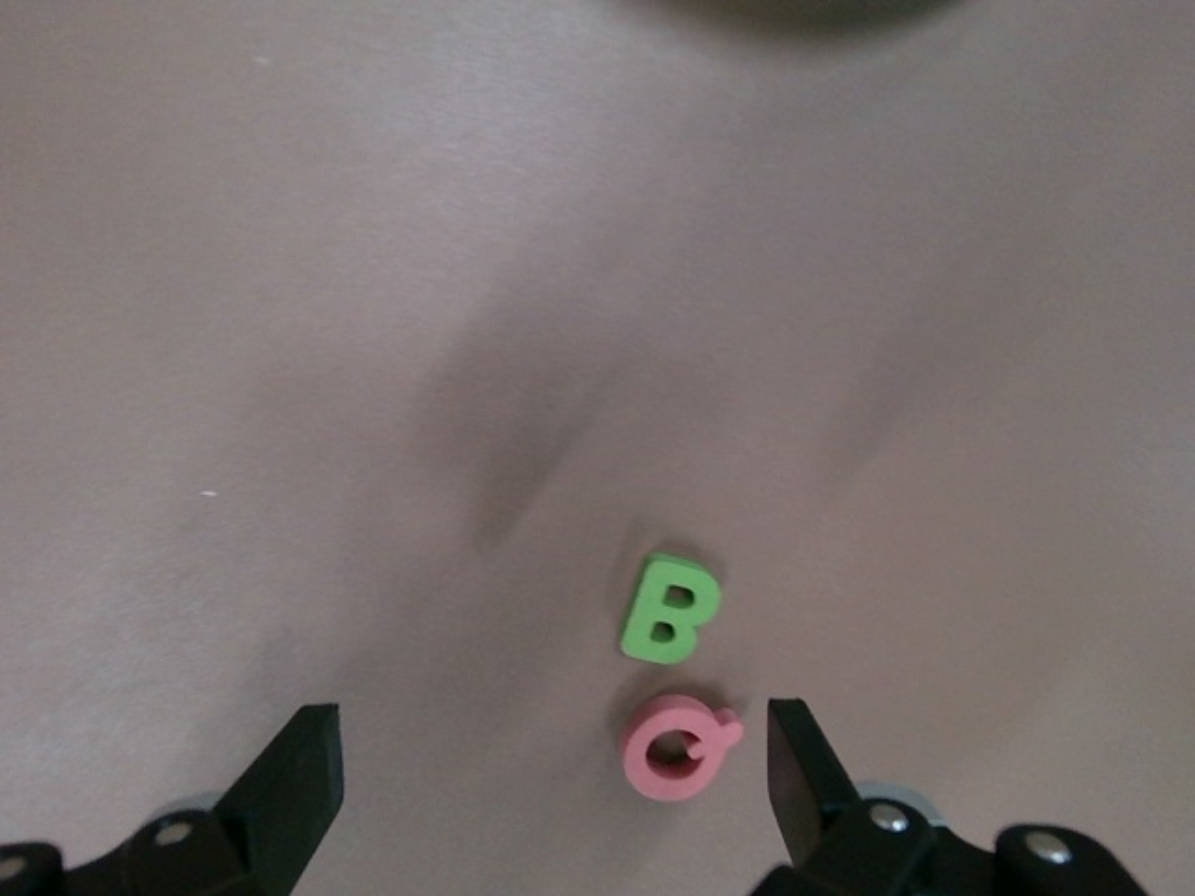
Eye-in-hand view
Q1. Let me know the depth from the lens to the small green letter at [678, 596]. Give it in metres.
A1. 0.216 m, roughly.

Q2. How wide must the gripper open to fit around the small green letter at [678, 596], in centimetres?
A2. Looks like 2.3 cm.

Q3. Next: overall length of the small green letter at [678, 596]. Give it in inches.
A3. Approximately 1.3 in.

